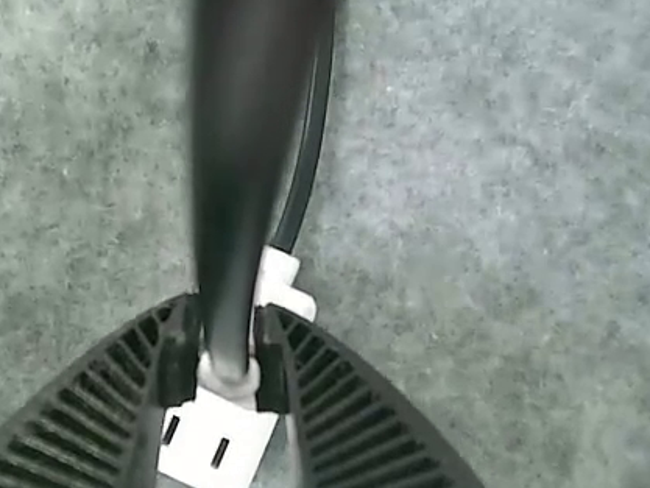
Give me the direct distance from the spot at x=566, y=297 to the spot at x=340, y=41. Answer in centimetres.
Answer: 9.0 centimetres
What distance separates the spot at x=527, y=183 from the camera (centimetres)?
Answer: 18.9 centimetres
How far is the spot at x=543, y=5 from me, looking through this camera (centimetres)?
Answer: 19.7 centimetres
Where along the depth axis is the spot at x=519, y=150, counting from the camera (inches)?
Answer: 7.5 inches
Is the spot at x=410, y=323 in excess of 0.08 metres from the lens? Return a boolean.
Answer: true
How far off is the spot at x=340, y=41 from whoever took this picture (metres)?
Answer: 0.194 metres
